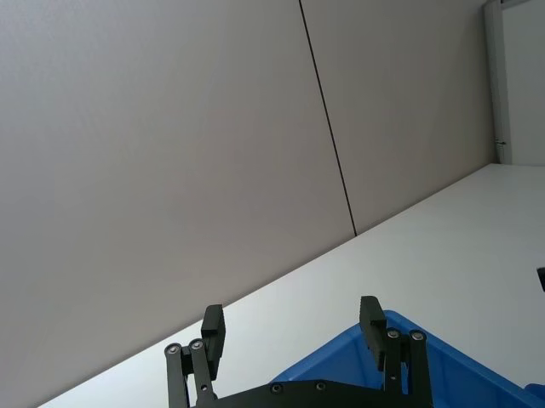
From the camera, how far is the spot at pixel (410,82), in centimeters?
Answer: Its depth is about 66.3 centimeters.
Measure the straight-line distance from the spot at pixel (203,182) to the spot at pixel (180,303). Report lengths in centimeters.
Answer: Close to 19.5 centimeters.
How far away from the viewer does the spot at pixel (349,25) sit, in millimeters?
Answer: Roughly 583 millimeters from the viewpoint.
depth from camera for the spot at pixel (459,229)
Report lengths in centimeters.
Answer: It's roughly 57.8 centimeters from the lens.
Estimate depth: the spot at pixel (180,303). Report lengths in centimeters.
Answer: Its depth is about 52.4 centimeters.
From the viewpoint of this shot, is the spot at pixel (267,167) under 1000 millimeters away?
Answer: yes
